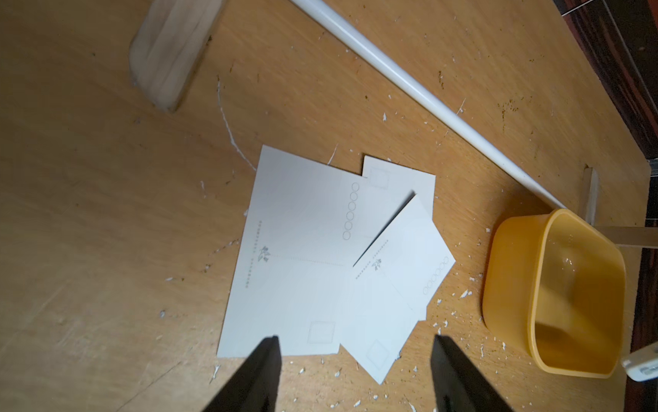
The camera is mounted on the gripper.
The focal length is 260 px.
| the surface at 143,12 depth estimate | 0.167 m |
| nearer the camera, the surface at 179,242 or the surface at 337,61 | the surface at 179,242 |
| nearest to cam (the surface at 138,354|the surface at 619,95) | the surface at 138,354 |
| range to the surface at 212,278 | 0.181 m |
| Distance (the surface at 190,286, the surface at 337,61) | 0.198 m |
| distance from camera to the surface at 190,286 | 0.176 m |
